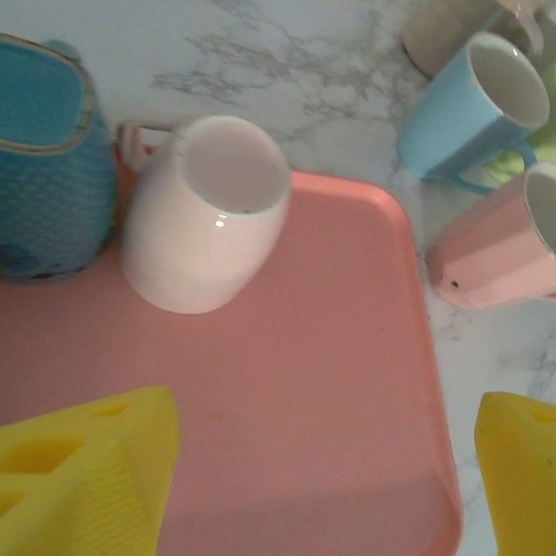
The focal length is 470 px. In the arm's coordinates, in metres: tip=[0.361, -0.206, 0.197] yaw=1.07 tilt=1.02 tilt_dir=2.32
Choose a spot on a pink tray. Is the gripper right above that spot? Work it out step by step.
Pink tray: pixel (316, 454)
Where the gripper would land: (168, 450)
Gap right in the picture ≈ 0.087 m
Gap up in the picture ≈ 0.001 m
Picture right, in the arm's axes = (cos(yaw), sin(yaw)) = (cos(1.07), sin(1.07)) = (0.480, 0.877)
Picture up, in the arm's axes = (-sin(yaw), cos(yaw)) = (-0.877, 0.480)
Move = gap right × picture right + gap up × picture up = 0.087 × (0.480, 0.877) + 0.001 × (-0.877, 0.480) = (0.041, 0.077) m
New position = tip + move = (0.361, -0.206) + (0.041, 0.077) = (0.402, -0.129) m
Length of the move = √(0.041² + 0.077²) = 0.087 m
Lined up (within 0.02 m)? 0.087 ≥ 0.02, so no
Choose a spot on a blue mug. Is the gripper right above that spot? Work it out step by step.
Blue mug: pixel (31, 166)
Where the gripper would land: (168, 450)
Gap right in the picture ≈ -0.079 m
Gap up in the picture ≈ 0.089 m
Picture right, in the arm's axes = (cos(yaw), sin(yaw)) = (cos(1.07), sin(1.07)) = (0.480, 0.877)
Picture up, in the arm's axes = (-sin(yaw), cos(yaw)) = (-0.877, 0.480)
Move = gap right × picture right + gap up × picture up = -0.079 × (0.480, 0.877) + 0.089 × (-0.877, 0.480) = (-0.116, -0.027) m
New position = tip + move = (0.361, -0.206) + (-0.116, -0.027) = (0.245, -0.233) m
Length of the move = √((-0.116)² + (-0.027)²) = 0.119 m
Lined up (within 0.02 m)? 0.119 ≥ 0.02, so no
